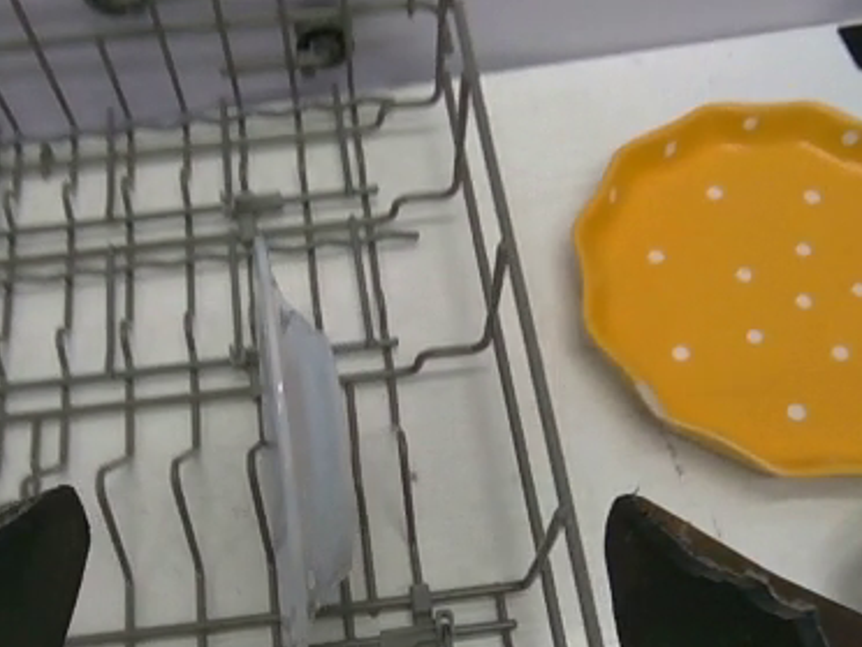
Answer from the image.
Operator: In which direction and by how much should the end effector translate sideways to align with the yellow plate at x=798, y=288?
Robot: right by 19.3 cm
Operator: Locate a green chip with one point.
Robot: not in view
